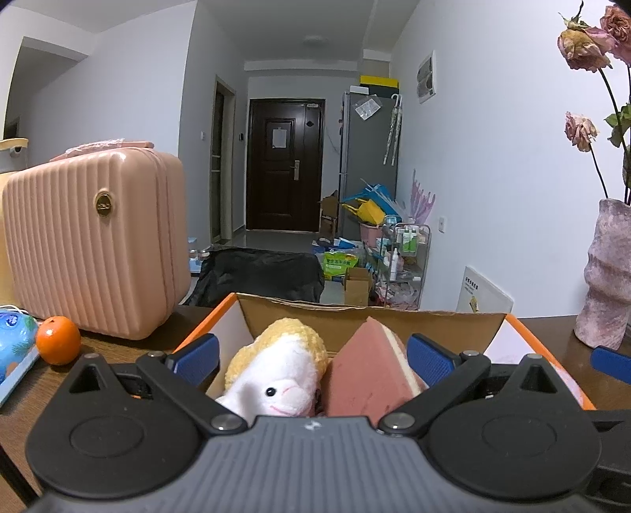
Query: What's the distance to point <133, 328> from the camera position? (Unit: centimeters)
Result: 29.6 cm.
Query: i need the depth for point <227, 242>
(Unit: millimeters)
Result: 3764 mm.
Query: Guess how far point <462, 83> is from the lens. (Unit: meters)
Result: 1.221 m.
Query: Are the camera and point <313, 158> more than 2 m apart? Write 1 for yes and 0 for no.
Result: 1
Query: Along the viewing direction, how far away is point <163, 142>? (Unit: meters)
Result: 2.206 m.
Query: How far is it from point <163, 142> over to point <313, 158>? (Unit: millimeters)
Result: 2590 mm.
